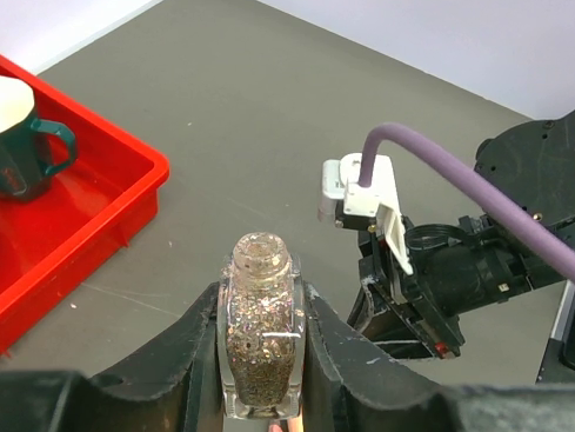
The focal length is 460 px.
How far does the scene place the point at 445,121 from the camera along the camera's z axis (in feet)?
2.18

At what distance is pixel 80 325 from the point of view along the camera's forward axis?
41.5cm

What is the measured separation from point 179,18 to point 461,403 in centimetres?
81.5

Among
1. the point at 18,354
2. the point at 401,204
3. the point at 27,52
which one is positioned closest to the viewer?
the point at 18,354

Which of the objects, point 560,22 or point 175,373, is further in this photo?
point 560,22

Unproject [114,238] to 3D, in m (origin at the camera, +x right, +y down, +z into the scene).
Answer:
(-0.170, 0.022, 0.442)

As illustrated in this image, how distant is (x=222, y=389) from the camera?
0.11m

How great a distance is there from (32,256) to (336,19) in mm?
596

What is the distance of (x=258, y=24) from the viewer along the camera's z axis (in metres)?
0.77

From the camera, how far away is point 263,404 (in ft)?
0.36

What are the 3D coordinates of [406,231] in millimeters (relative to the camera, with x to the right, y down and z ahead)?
(81, 11, 319)

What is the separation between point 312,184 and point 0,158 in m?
0.33

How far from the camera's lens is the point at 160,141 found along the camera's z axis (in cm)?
57.3

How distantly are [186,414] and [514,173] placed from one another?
21.3 centimetres

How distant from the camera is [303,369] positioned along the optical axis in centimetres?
11.0

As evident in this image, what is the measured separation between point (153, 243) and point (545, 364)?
0.41 meters

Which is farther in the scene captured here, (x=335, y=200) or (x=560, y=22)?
(x=560, y=22)

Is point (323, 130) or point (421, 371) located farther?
point (323, 130)

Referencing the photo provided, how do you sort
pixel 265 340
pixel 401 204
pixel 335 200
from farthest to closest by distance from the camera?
1. pixel 401 204
2. pixel 335 200
3. pixel 265 340

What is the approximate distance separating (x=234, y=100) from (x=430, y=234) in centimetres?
40.1

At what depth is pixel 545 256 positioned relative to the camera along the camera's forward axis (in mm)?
142

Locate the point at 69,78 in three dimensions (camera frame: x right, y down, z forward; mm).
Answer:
(-304, -192, 628)

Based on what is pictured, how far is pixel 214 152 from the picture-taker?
0.57 metres
